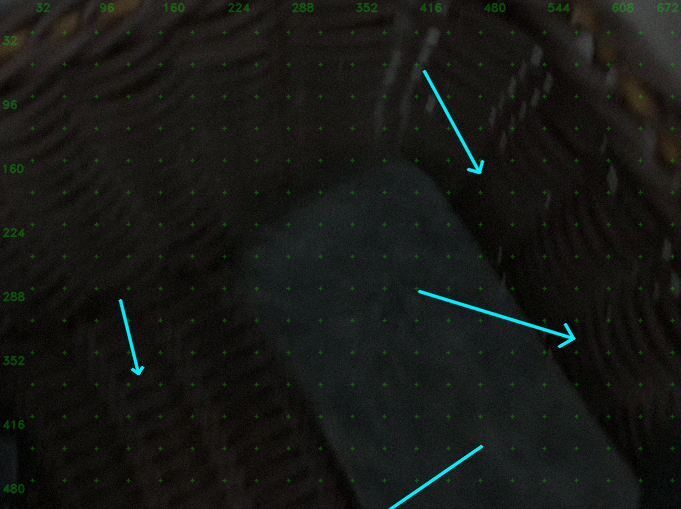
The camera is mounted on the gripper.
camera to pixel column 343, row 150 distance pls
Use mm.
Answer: Approx. 310 mm
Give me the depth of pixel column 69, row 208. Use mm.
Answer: Approx. 277 mm
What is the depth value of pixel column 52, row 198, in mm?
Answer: Approx. 270 mm
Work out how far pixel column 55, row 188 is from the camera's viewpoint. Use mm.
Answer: Approx. 268 mm
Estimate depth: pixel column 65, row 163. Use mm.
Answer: Approx. 262 mm
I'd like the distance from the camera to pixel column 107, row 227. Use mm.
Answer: Approx. 289 mm
